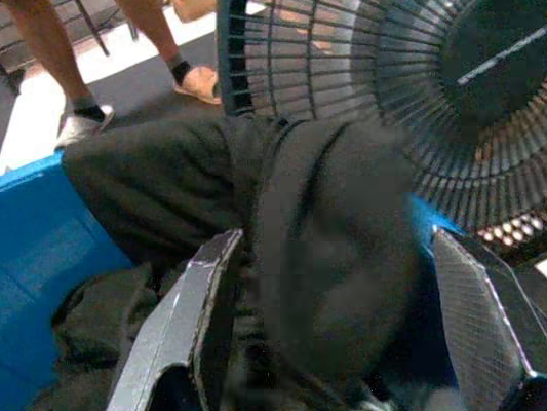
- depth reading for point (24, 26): 1040 millimeters
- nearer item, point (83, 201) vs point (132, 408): point (132, 408)
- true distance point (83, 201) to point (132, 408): 216 millimeters
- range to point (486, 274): 84 millimeters
